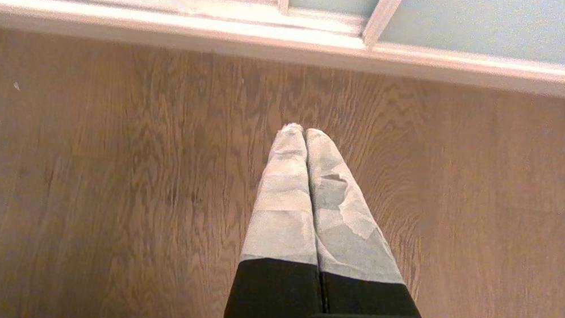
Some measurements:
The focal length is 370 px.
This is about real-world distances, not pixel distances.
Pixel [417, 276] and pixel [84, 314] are 59.3 centimetres apart.
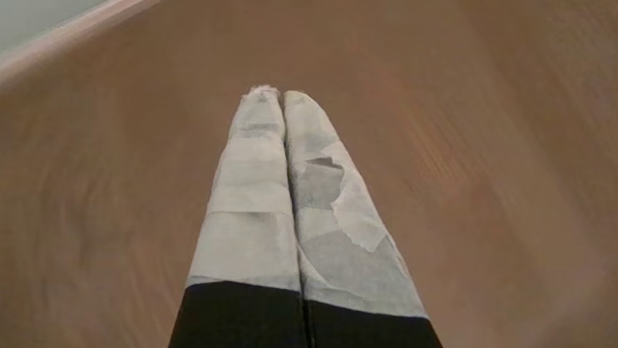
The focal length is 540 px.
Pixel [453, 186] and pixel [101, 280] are 65.8 centimetres apart.
